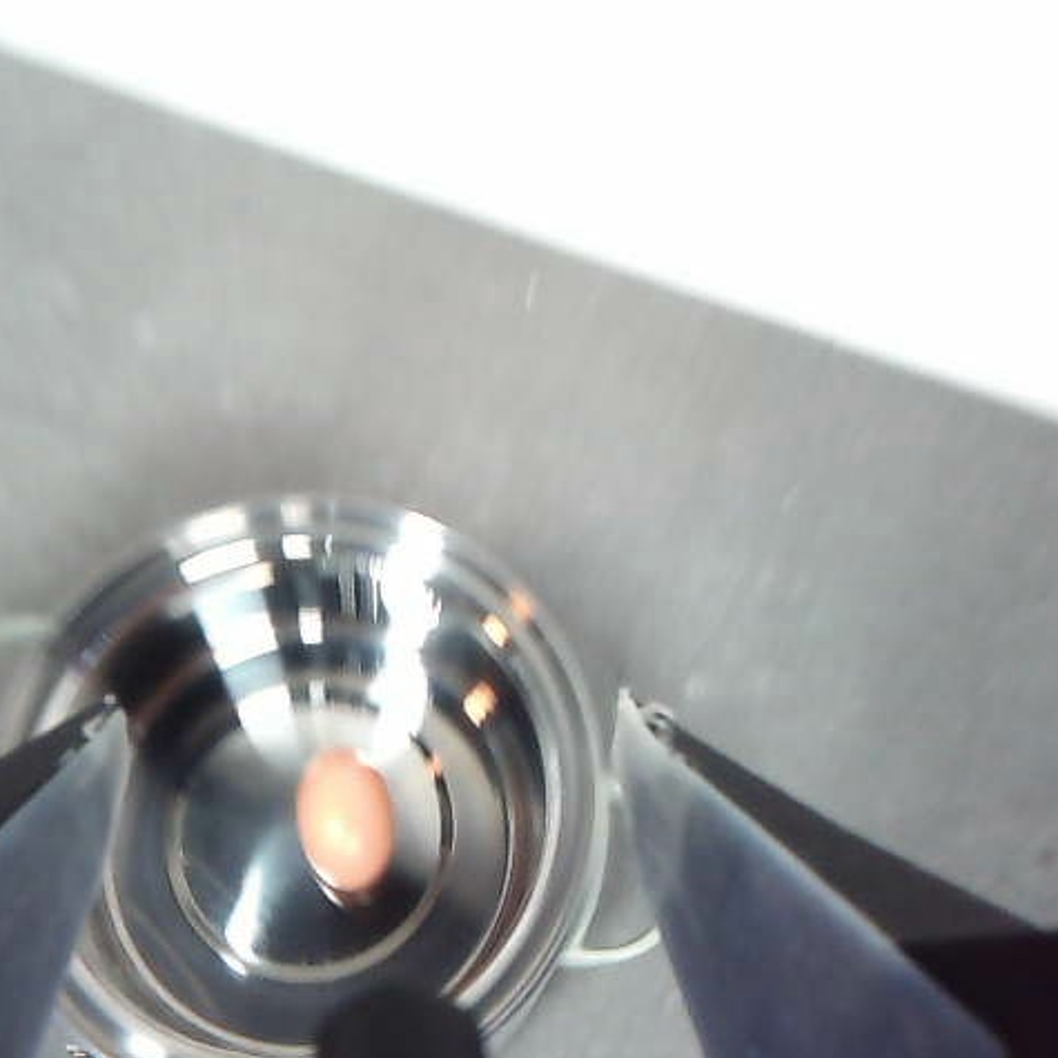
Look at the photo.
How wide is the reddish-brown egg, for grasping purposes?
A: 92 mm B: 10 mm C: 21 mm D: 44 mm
D: 44 mm

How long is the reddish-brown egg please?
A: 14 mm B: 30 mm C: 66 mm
C: 66 mm

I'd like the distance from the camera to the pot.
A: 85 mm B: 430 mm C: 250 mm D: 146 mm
B: 430 mm

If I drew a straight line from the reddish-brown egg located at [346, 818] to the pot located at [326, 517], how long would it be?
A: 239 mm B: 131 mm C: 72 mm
B: 131 mm

